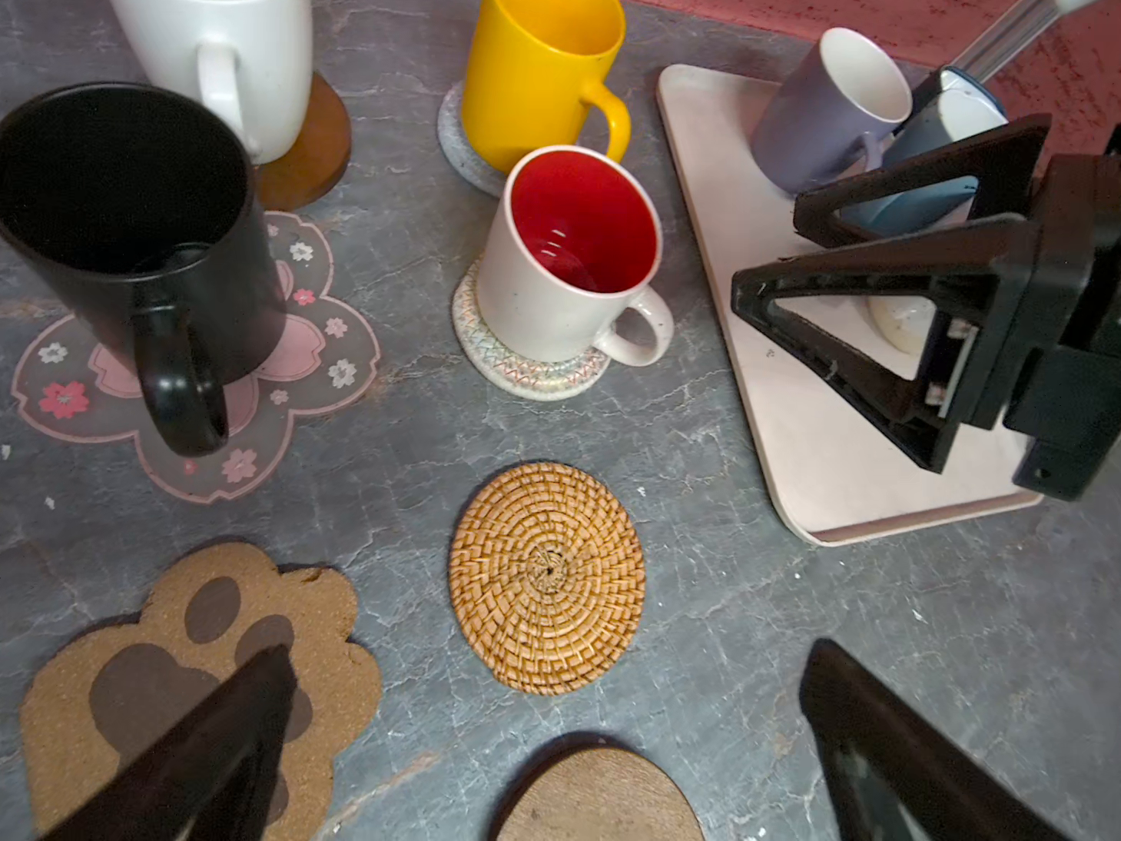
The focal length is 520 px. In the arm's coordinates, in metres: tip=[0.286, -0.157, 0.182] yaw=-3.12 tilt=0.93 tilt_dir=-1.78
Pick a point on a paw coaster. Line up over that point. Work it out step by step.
Paw coaster: pixel (151, 654)
Where the gripper would land: (430, 650)
Error right in the image ≈ -0.112 m
Error up in the image ≈ -0.001 m
Image right, in the arm's axes = (cos(yaw), sin(yaw)) = (cos(-3.12), sin(-3.12)) = (-1.000, -0.022)
Image up, in the arm's axes = (-sin(yaw), cos(yaw)) = (0.022, -1.000)
Move = error right × image right + error up × image up = -0.112 × (-1.000, -0.022) + (-0.001) × (0.022, -1.000) = (0.112, 0.003) m
Goal = tip + move = (0.286, -0.157) + (0.112, 0.003) = (0.398, -0.154) m
Distance to move = √(0.112² + 0.003²) = 0.112 m
Already lined up (within 0.02 m)? 0.112 ≥ 0.02, so no
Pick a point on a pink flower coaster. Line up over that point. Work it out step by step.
Pink flower coaster: pixel (328, 366)
Where the gripper would land: (430, 650)
Error right in the image ≈ -0.065 m
Error up in the image ≈ 0.127 m
Image right, in the arm's axes = (cos(yaw), sin(yaw)) = (cos(-3.12), sin(-3.12)) = (-1.000, -0.022)
Image up, in the arm's axes = (-sin(yaw), cos(yaw)) = (0.022, -1.000)
Move = error right × image right + error up × image up = -0.065 × (-1.000, -0.022) + 0.127 × (0.022, -1.000) = (0.068, -0.126) m
Goal = tip + move = (0.286, -0.157) + (0.068, -0.126) = (0.354, -0.283) m
Distance to move = √(0.068² + (-0.126)²) = 0.143 m
Already lined up (within 0.02 m)? 0.143 ≥ 0.02, so no
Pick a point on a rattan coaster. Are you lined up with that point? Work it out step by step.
Rattan coaster: pixel (547, 573)
Where the gripper would land: (430, 650)
Error right in the image ≈ 0.057 m
Error up in the image ≈ 0.033 m
Image right, in the arm's axes = (cos(yaw), sin(yaw)) = (cos(-3.12), sin(-3.12)) = (-1.000, -0.022)
Image up, in the arm's axes = (-sin(yaw), cos(yaw)) = (0.022, -1.000)
Move = error right × image right + error up × image up = 0.057 × (-1.000, -0.022) + 0.033 × (0.022, -1.000) = (-0.056, -0.034) m
Goal = tip + move = (0.286, -0.157) + (-0.056, -0.034) = (0.230, -0.191) m
Distance to move = √((-0.056)² + (-0.034)²) = 0.066 m
Lined up (within 0.02 m)? 0.066 ≥ 0.02, so no
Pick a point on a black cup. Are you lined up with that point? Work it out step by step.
Black cup: pixel (128, 224)
Where the gripper would land: (430, 650)
Error right in the image ≈ -0.156 m
Error up in the image ≈ 0.167 m
Image right, in the arm's axes = (cos(yaw), sin(yaw)) = (cos(-3.12), sin(-3.12)) = (-1.000, -0.022)
Image up, in the arm's axes = (-sin(yaw), cos(yaw)) = (0.022, -1.000)
Move = error right × image right + error up × image up = -0.156 × (-1.000, -0.022) + 0.167 × (0.022, -1.000) = (0.160, -0.164) m
Goal = tip + move = (0.286, -0.157) + (0.160, -0.164) = (0.446, -0.321) m
Distance to move = √(0.160² + (-0.164)²) = 0.229 m
Lined up (within 0.02 m)? 0.229 ≥ 0.02, so no
